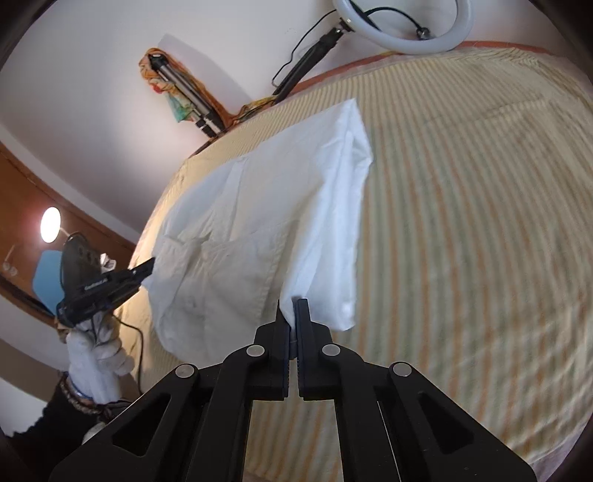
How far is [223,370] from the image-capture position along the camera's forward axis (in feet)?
0.21

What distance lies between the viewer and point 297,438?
104 mm

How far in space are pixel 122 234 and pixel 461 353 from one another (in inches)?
70.53

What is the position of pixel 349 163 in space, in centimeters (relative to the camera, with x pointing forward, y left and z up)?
(15.6, -4.1, 6.0)

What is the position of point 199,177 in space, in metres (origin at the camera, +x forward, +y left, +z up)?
(0.408, 0.189, 0.134)

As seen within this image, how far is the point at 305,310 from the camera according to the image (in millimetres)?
103

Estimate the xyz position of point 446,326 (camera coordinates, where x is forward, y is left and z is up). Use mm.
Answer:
(91, -78, -42)

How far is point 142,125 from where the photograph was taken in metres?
0.55

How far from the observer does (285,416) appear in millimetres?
115

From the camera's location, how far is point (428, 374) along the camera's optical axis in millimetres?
85

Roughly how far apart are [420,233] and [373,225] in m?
0.03

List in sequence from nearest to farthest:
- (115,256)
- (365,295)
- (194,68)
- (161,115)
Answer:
(365,295) < (194,68) < (161,115) < (115,256)

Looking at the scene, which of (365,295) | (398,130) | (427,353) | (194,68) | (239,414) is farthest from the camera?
(194,68)

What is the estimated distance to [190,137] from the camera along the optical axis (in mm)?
596

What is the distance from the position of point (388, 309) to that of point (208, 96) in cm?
56.4

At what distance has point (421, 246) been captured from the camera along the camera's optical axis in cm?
11.9

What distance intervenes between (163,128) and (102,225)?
110.1 centimetres

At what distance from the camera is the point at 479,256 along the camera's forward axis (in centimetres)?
9.4

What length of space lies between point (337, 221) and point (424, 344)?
0.291ft

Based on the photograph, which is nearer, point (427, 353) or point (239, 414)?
point (239, 414)

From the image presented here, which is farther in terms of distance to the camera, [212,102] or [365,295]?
[212,102]

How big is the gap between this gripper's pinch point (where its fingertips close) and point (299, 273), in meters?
0.03

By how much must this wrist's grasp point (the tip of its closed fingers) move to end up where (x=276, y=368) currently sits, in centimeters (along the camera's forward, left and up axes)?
(-5.9, 0.7, -0.7)

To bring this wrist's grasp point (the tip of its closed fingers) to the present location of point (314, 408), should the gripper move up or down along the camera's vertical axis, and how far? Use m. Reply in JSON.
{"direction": "down", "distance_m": 0.061}

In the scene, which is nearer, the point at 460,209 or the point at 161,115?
the point at 460,209

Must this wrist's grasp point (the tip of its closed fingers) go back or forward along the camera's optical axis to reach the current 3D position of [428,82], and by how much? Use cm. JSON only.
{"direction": "forward", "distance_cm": 4.7}

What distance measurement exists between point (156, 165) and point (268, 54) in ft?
2.05
